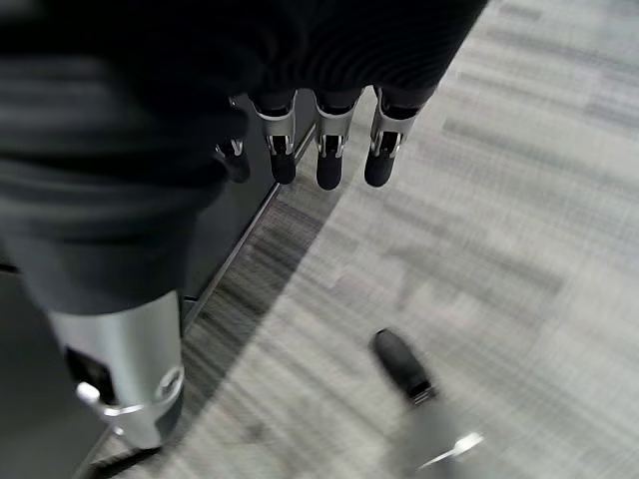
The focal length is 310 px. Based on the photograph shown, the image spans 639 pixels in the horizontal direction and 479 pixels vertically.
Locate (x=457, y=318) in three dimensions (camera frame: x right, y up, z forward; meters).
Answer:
(0.272, -0.114, 0.562)

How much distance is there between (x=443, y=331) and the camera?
0.562 meters

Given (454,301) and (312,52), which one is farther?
(454,301)

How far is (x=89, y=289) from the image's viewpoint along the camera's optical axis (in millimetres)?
64

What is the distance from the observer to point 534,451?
488mm

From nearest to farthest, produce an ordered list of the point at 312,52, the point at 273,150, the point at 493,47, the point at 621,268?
the point at 312,52 < the point at 273,150 < the point at 621,268 < the point at 493,47

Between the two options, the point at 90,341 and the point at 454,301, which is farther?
the point at 454,301

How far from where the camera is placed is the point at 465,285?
0.573 meters

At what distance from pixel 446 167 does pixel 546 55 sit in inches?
12.39

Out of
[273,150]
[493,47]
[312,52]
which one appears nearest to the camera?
[312,52]

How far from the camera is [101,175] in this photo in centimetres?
5.4

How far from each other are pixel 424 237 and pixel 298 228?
0.258 m

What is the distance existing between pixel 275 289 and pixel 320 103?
54.4 centimetres

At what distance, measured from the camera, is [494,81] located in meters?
0.658

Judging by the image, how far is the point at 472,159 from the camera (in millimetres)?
628

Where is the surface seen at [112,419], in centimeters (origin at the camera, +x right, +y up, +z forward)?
(-5.0, -4.3, 8.3)

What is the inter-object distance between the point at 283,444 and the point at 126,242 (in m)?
0.624

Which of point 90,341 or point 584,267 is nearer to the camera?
point 90,341

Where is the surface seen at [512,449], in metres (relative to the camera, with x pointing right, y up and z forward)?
(0.326, -0.306, 0.495)

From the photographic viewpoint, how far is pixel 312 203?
0.690 m

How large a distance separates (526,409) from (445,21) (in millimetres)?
622

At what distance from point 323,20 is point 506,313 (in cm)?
61.4

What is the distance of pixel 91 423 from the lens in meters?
0.355
